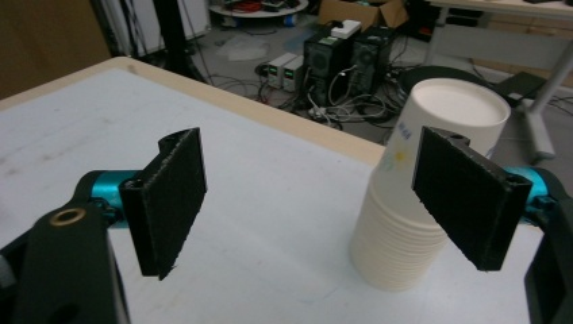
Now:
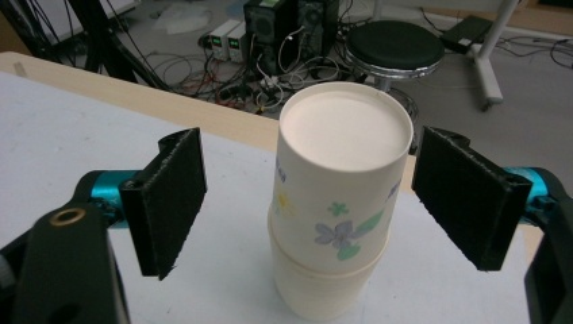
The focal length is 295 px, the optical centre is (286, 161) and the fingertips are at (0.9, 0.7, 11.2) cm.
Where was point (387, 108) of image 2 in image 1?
[486, 99]
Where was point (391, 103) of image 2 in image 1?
[490, 97]
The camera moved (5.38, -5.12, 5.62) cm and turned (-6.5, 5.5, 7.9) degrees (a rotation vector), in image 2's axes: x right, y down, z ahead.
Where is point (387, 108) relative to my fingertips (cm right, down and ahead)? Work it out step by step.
Same point in image 1: (486, 99)
Lens distortion: small
Without the rotation = (486, 99) rotated by (6.5, -5.5, -7.9) degrees = (441, 43)
Parallax in y = 43 - 108 = -65 px
Pixels from centre = 43 - 161 = -118 px
Depth = (focal length · move down - pixels from centre · move ahead) / parallax = (295 · (-5.12) - (-118) · 5.62) / (-65) = (-1510.4 - (-663.16)) / (-65) = -847.24 / (-65) = 13.0 cm
Right of the camera = (x - centre x) · depth / focal length = (387 - 286) · 13.0 / 295 = 4.5 cm
Down from the camera = (y - centre y) · depth / focal length = (108 - 161) · 13.0 / 295 = -2.3 cm
Offset = (right, down, depth) - fingertips = (4.5, -2.3, 13.0) - (0.9, 0.7, 11.2) = (3.6, -3.0, 1.8) cm
Between the fingers? no
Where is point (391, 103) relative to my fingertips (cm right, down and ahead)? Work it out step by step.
Same point in image 1: (490, 97)
Lens distortion: small
Without the rotation = (490, 97) rotated by (6.5, -5.5, -7.9) degrees = (445, 41)
Parallax in y = 41 - 103 = -62 px
Pixels from centre = 41 - 161 = -120 px
Depth = (focal length · move down - pixels from centre · move ahead) / parallax = (295 · (-5.12) - (-120) · 5.62) / (-62) = (-1510.4 - (-674.4)) / (-62) = -836 / (-62) = 13.5 cm
Right of the camera = (x - centre x) · depth / focal length = (391 - 286) · 13.5 / 295 = 4.8 cm
Down from the camera = (y - centre y) · depth / focal length = (103 - 161) · 13.5 / 295 = -2.7 cm
Offset = (right, down, depth) - fingertips = (4.8, -2.7, 13.5) - (0.9, 0.7, 11.2) = (3.9, -3.4, 2.3) cm
Between the fingers? no
